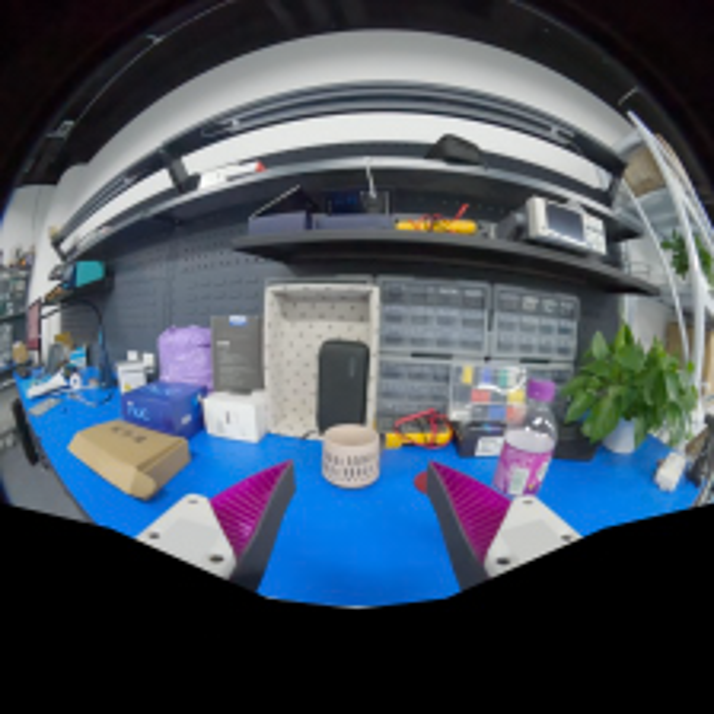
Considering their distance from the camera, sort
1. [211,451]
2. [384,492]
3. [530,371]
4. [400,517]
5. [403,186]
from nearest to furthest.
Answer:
[400,517] < [384,492] < [211,451] < [530,371] < [403,186]

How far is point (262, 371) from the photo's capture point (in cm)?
67.6

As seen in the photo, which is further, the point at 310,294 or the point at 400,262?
the point at 400,262

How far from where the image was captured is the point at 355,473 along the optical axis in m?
0.42

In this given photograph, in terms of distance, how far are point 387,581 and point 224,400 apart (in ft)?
1.70

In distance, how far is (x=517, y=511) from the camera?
0.273 feet

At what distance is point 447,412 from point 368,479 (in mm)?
305

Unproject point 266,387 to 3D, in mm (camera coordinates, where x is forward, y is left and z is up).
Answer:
(615, 211, -72)

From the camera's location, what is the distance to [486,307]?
0.61 m

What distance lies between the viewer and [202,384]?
26.15 inches

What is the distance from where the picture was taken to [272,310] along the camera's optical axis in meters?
0.61

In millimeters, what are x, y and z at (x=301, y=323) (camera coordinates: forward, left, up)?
(664, 137, 79)

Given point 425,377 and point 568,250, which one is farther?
point 425,377

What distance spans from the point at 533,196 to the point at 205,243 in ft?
3.56

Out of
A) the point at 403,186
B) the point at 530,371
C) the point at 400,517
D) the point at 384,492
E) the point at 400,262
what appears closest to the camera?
the point at 400,517

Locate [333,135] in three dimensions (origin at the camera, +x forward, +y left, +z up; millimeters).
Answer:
(681, 80, 708)

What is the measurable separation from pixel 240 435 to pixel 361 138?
0.94 m

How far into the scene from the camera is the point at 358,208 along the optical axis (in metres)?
0.68

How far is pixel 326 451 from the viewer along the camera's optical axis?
0.44 m

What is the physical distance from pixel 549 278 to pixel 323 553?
92.1 centimetres

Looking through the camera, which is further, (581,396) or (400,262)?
(400,262)

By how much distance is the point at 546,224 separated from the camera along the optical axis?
398mm

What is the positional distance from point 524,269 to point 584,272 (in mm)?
193
